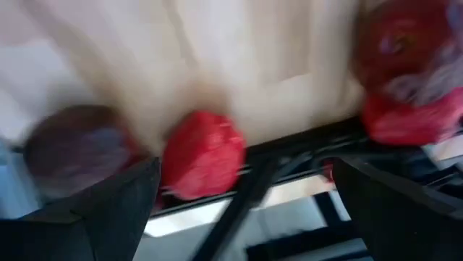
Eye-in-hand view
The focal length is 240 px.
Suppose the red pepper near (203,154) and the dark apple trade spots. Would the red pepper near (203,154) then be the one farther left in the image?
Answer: Yes.
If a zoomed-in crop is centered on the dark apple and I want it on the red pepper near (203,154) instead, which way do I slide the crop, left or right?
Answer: Right.
